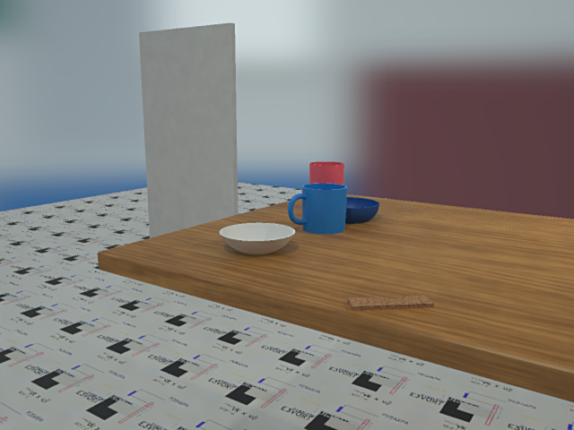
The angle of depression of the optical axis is 12°.
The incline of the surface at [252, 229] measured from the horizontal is 54°.
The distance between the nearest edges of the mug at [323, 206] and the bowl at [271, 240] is 2.1 in.
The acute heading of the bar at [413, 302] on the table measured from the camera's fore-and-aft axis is 84°.
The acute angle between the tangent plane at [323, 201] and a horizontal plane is 89°.
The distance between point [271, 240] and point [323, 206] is 7.0 in.
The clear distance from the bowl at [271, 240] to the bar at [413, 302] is 7.6 in.
